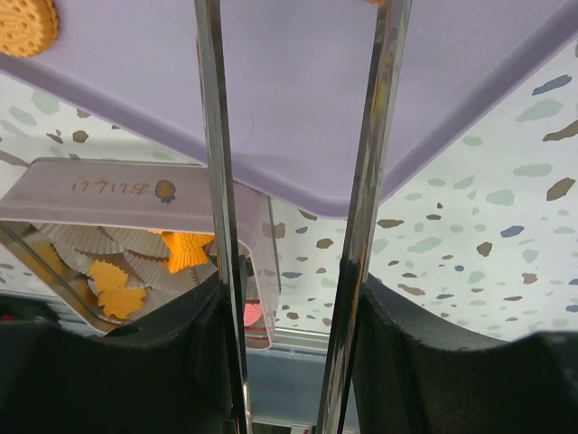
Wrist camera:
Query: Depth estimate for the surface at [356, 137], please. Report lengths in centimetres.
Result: 20.8 cm
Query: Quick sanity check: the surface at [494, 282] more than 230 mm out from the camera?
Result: Yes
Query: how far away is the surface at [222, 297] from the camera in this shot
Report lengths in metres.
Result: 0.100 m
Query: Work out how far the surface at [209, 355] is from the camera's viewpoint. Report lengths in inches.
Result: 3.3 in
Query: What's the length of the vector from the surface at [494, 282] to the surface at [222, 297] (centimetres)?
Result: 29.4 cm
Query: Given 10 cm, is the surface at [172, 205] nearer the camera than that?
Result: No
